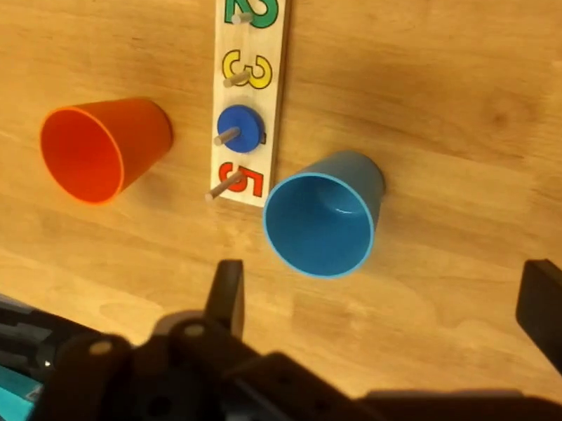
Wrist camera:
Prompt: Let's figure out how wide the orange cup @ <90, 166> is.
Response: 100 mm

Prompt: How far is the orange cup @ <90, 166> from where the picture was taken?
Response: 426 mm

